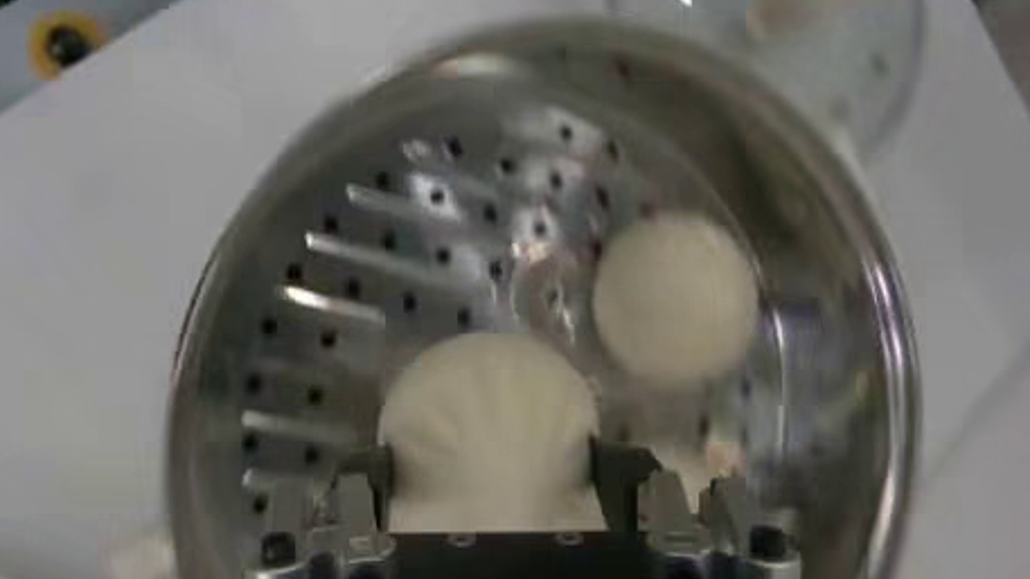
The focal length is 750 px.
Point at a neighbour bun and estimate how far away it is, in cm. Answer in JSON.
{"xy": [675, 300], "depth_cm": 32.3}
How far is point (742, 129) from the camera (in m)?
0.309
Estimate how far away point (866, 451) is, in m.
0.318
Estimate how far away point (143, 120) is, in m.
0.418
